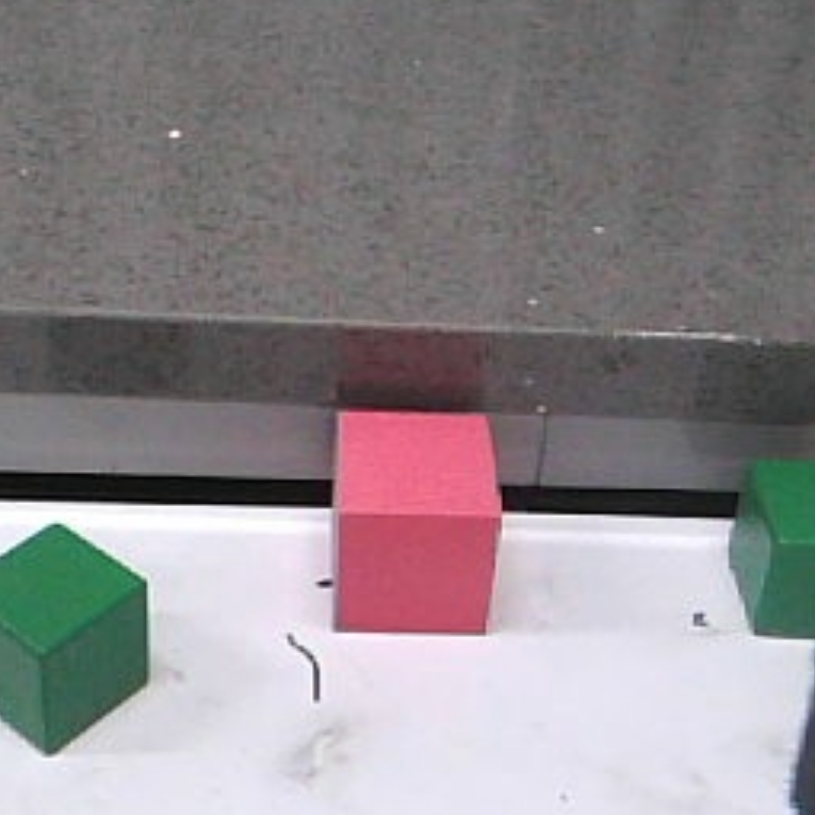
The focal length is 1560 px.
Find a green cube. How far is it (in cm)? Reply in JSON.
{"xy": [52, 618], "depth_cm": 52.7}
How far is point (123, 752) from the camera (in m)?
0.542
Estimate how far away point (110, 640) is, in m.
0.539
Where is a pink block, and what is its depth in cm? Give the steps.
Position in the image: (417, 474)
Edges: (418, 413), (418, 631)
Apparent span = 631 − 413 = 218 px
Actual span ≈ 8.2 cm
Depth = focal length × actual span / apparent span = 1560 × 8.2 / 218 = 58.7 cm
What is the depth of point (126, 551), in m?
0.626
